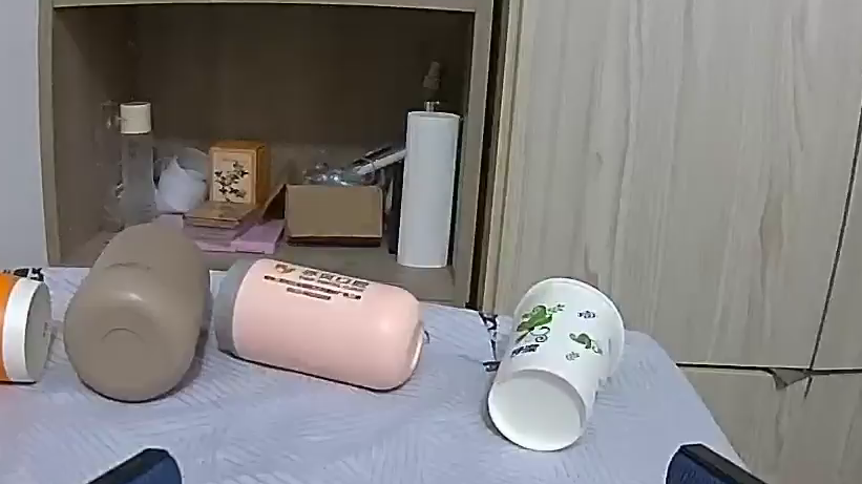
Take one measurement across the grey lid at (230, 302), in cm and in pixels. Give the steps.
True size ≈ 5.7 cm
Opposite edges: (218, 346), (244, 257)
Size in the image = √((244 − 218)² + (346 − 257)²) = 93 px
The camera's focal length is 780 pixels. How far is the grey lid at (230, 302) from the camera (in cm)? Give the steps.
Distance = focal length × true size / size in the image = 780 × 5.7 / 93 = 47.8 cm
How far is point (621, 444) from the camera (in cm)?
41.2
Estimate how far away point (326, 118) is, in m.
1.090
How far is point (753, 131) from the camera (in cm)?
74.8
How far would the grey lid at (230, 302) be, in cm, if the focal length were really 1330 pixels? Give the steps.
Distance = focal length × true size / size in the image = 1330 × 5.7 / 93 = 81.5 cm
